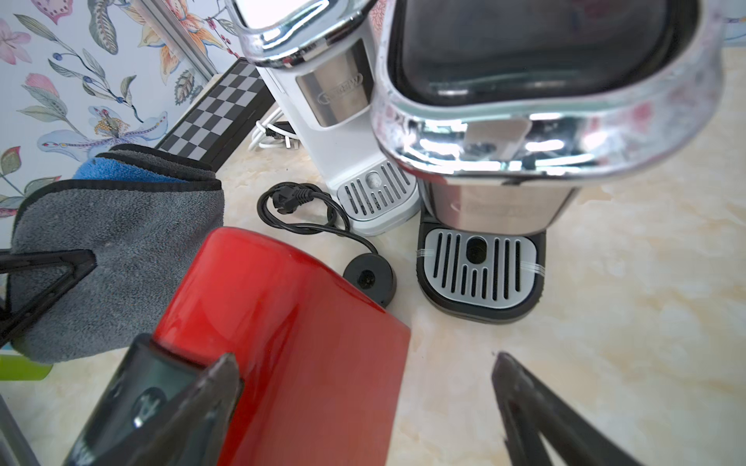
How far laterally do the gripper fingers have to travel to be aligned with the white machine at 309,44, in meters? 0.032 m left, more or less.
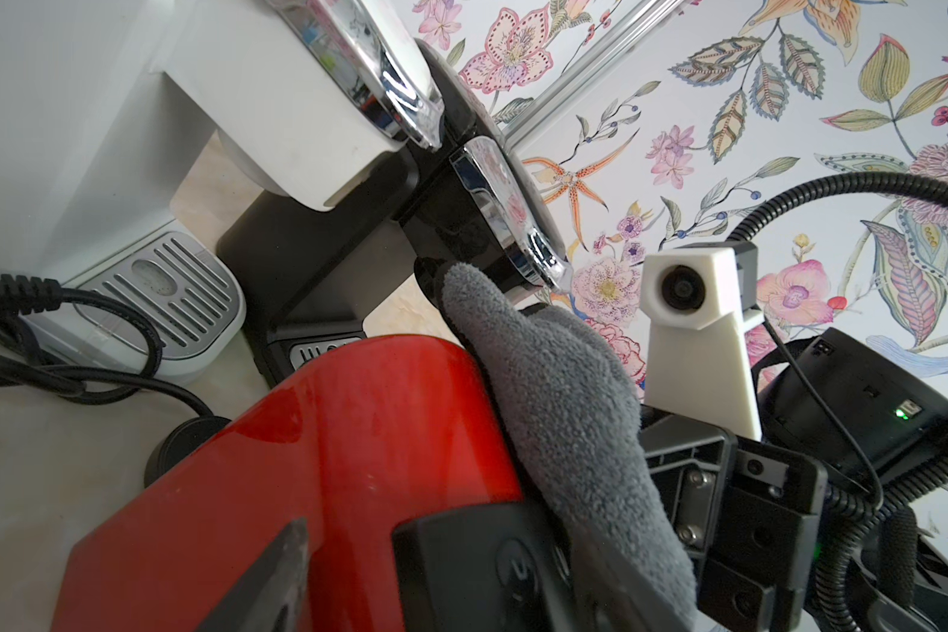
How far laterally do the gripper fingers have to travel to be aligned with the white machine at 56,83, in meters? 0.150 m left, more or less.
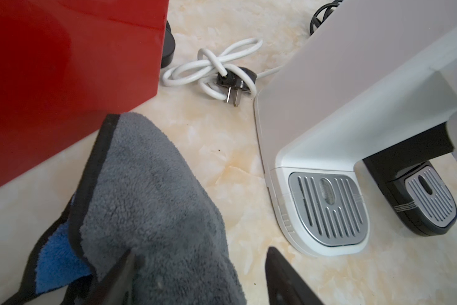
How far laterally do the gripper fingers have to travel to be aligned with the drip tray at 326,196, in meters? 0.135 m right, more or less.
